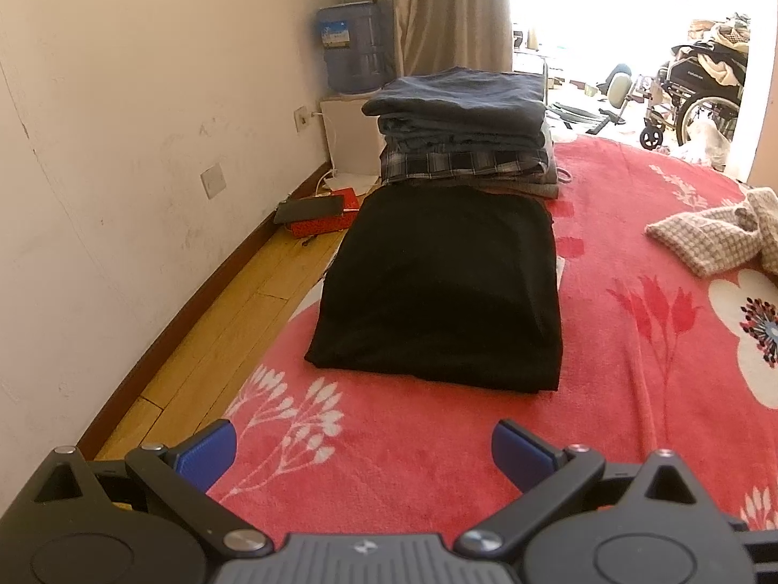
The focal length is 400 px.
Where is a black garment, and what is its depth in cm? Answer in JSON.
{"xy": [442, 280], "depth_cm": 34.9}
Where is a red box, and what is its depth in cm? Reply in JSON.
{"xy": [326, 225], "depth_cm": 132.8}
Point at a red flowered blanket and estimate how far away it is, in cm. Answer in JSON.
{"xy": [678, 361], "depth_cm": 30.8}
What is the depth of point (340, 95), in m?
1.45
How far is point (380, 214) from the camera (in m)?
0.44
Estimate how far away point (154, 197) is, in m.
0.90
